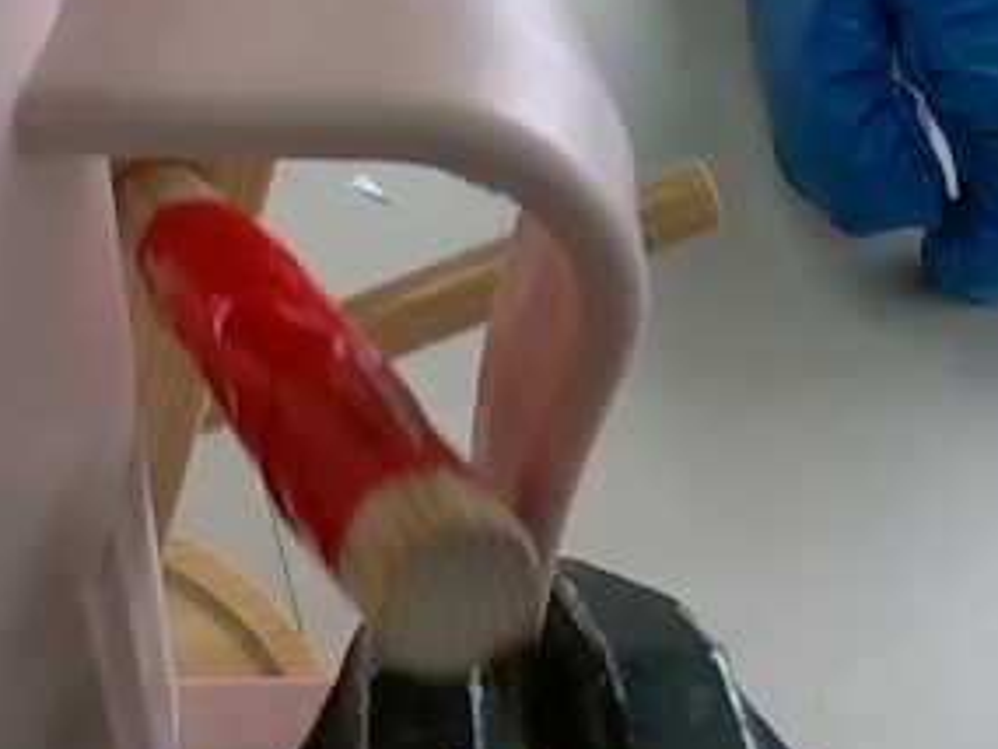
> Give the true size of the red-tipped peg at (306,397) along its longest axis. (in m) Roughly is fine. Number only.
0.03
